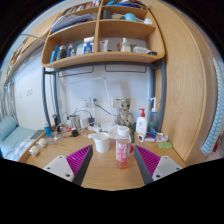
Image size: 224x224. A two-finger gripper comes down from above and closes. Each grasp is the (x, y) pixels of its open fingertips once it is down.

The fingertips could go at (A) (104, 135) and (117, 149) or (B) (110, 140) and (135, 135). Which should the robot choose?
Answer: B

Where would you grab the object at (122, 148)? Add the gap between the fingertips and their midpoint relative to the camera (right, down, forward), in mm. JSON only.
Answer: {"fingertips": [[113, 139], [131, 135]], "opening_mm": 65, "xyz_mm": [35, 87, 290]}

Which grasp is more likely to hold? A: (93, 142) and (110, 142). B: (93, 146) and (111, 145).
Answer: A

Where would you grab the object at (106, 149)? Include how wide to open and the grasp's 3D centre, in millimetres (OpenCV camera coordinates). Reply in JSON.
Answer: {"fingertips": [[93, 141], [110, 139]], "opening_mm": 90, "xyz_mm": [-55, 152, 439]}

